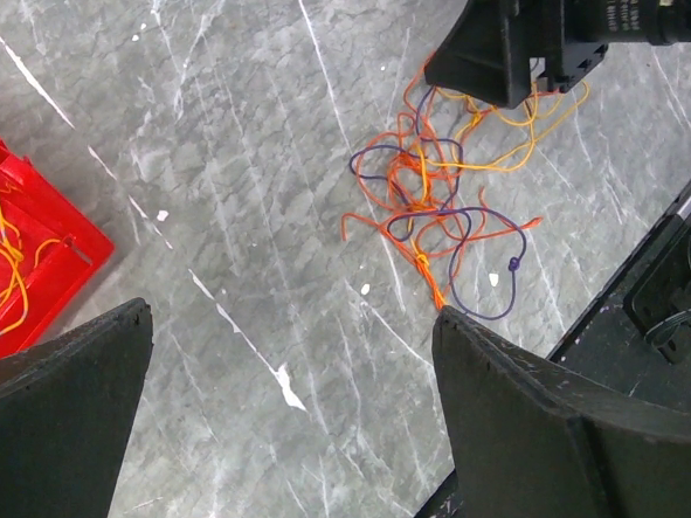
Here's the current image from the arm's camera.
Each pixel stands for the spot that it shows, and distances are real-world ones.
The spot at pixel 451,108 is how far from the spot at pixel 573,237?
About 14.7 cm
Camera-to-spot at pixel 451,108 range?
About 40.6 cm
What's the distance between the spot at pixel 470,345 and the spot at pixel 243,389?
About 22.3 cm
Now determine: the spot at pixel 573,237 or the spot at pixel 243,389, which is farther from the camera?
The spot at pixel 573,237
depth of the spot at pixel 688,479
About 5.2 cm
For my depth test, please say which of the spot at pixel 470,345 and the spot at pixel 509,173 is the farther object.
The spot at pixel 509,173
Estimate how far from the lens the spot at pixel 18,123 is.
About 28.7 cm
